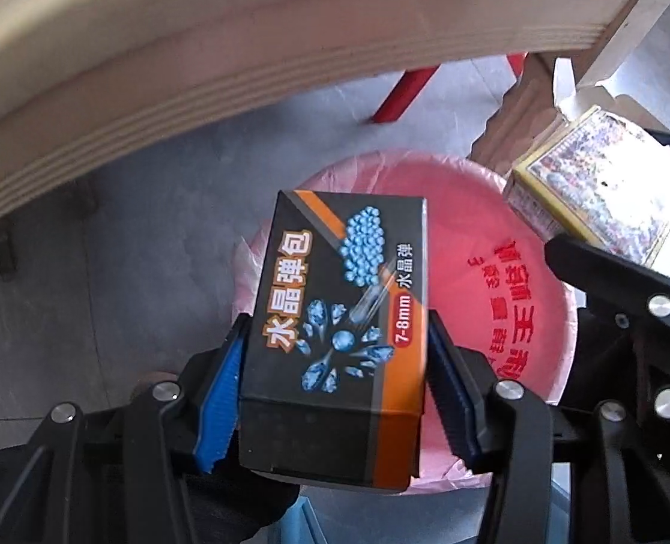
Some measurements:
The distance between the lens and point (453, 80) is 60.8 centimetres.
Of point (416, 317) and point (572, 422), nearest the camera position is point (572, 422).
The black box near (340, 324) is at a depth of 10.1 centimetres.
Measured in 3D, the distance from the black box near (340, 324) to point (606, 204) is 9.6 centimetres.
The distance from point (147, 322) to point (214, 176) is 25.0 centimetres.
Along the camera's viewing axis, point (147, 322) is 50.2 centimetres out.
The camera is separated from point (214, 176) by 55.1 centimetres.
From the camera's viewpoint, the farther of point (153, 306) and point (606, 204) is point (153, 306).
